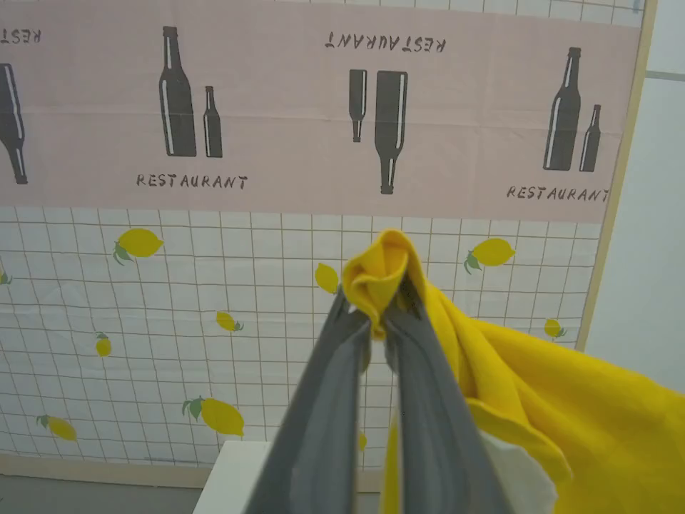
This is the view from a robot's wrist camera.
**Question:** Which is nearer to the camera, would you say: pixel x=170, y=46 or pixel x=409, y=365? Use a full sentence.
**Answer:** Between pixel x=170, y=46 and pixel x=409, y=365, the one more in the foreground is pixel x=409, y=365.

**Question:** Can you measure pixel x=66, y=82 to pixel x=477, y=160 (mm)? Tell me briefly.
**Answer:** As the crow flies, pixel x=66, y=82 to pixel x=477, y=160 is 644 millimetres.

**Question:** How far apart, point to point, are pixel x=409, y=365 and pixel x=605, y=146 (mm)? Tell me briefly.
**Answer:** The straight-line distance between pixel x=409, y=365 and pixel x=605, y=146 is 649 millimetres.

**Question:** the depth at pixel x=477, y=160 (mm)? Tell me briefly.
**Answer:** Judging by eye, pixel x=477, y=160 is 542 millimetres from the camera.

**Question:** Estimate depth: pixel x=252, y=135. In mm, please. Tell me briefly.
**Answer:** Pixel x=252, y=135 sits 539 millimetres from the camera.

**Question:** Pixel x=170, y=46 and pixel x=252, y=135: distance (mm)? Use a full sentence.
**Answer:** The real-world distance between pixel x=170, y=46 and pixel x=252, y=135 is approximately 166 millimetres.

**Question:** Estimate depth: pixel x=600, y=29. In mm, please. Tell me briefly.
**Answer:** The camera is separated from pixel x=600, y=29 by 469 millimetres.

